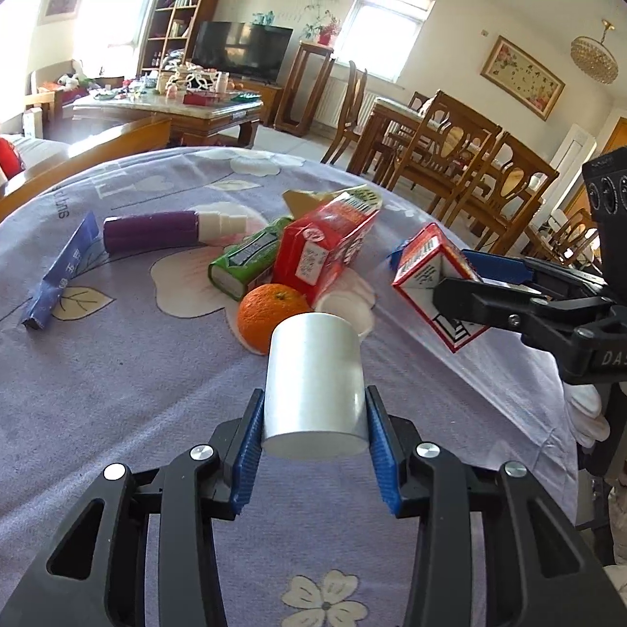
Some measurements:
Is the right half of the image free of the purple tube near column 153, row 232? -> Yes.
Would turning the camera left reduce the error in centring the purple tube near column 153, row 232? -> Yes.
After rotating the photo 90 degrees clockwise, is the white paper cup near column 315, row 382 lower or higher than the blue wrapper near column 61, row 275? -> Lower.
